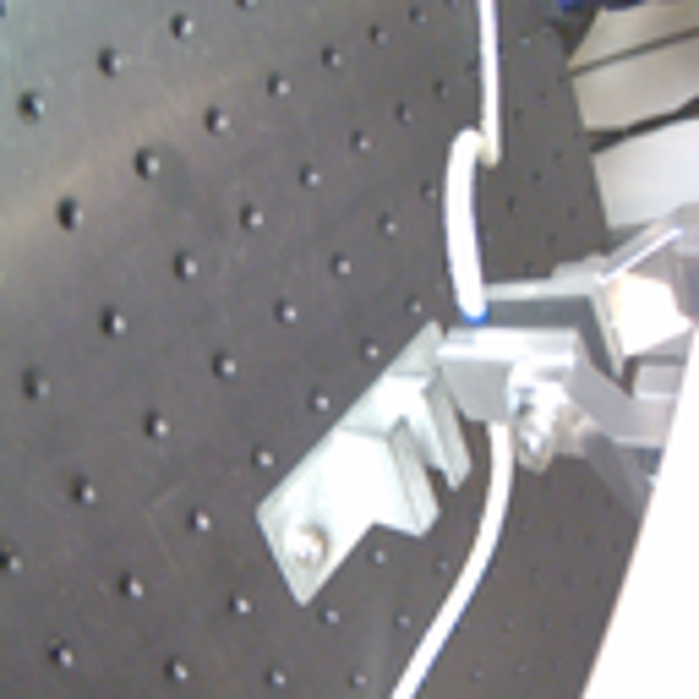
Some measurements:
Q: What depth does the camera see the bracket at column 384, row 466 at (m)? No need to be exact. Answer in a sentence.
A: From where the picture was taken, the bracket at column 384, row 466 is about 0.17 m away.
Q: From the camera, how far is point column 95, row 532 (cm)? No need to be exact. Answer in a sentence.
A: In camera coordinates, point column 95, row 532 has a depth of 14 cm.
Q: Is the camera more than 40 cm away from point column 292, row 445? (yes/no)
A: No
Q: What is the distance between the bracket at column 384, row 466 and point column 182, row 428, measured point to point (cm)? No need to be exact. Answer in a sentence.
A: Point column 182, row 428 lies at a distance from the bracket at column 384, row 466 of about 6 cm.
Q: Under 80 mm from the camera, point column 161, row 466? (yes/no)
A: No
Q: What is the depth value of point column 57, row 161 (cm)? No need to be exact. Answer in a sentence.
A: The camera is separated from point column 57, row 161 by 14 cm.
